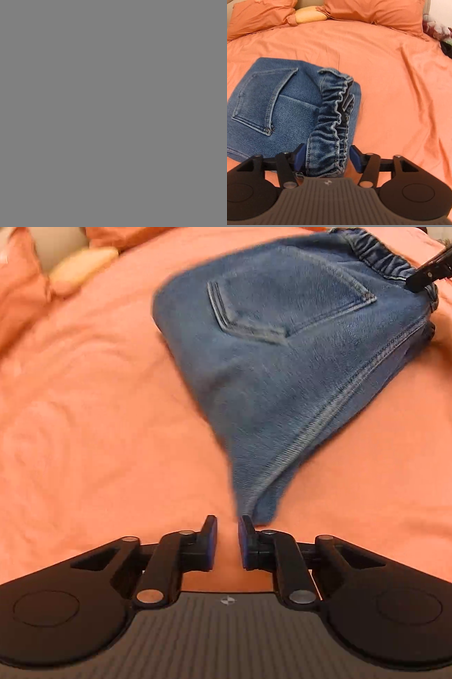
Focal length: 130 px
In this image, the depth of point <406, 48> is roughly 0.442m.
The segment joining the orange bed sheet near <399, 86> and point <406, 48> has a length of 0.248m.
The distance between the lens and the yellow cushion near <309, 15> is 0.582m.
The camera sees point <431, 119> at a depth of 0.274m.
